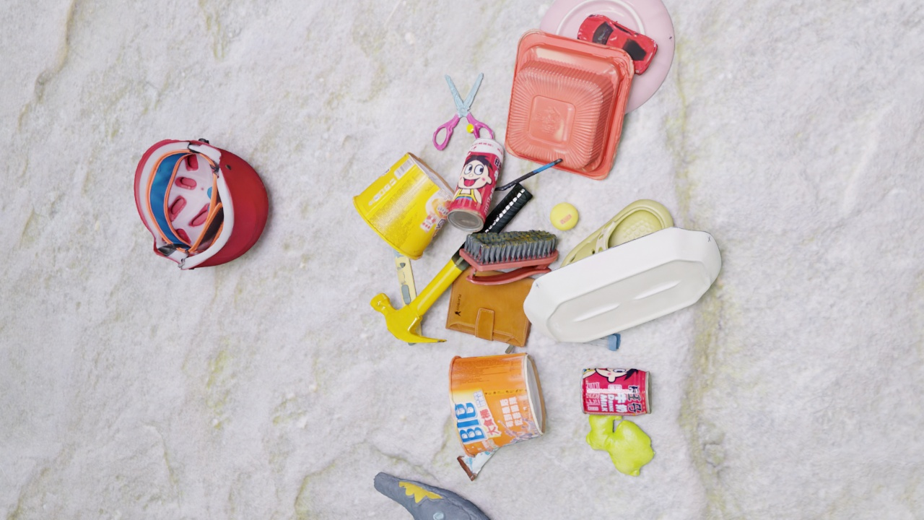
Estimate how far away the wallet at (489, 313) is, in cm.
101.1
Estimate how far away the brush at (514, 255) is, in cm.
94.3
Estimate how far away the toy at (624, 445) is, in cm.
96.5
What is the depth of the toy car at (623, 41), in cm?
86.2
